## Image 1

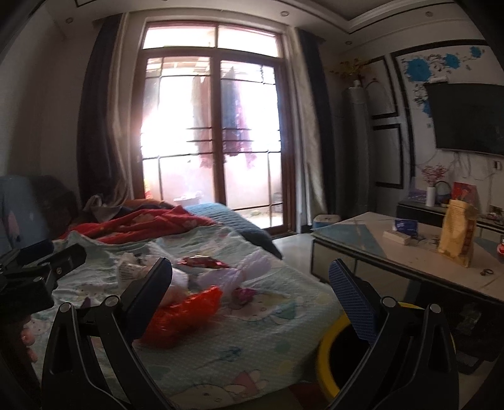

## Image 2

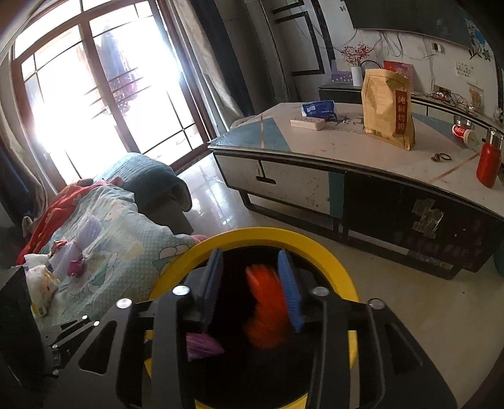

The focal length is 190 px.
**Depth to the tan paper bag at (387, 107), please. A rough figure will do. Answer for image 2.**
approximately 0.4 m

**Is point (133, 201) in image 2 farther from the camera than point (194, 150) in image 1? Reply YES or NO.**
NO

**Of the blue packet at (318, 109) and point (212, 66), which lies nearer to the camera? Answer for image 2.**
the blue packet at (318, 109)

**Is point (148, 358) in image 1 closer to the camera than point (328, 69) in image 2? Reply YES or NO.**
YES

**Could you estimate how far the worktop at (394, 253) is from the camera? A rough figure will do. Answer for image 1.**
approximately 0.7 m

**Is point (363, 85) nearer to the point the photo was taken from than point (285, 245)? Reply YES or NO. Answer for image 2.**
NO

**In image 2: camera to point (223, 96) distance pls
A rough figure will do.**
approximately 1.7 m

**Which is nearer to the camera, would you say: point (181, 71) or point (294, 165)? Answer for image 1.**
point (181, 71)

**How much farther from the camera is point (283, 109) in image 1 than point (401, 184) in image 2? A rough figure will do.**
1.7 m

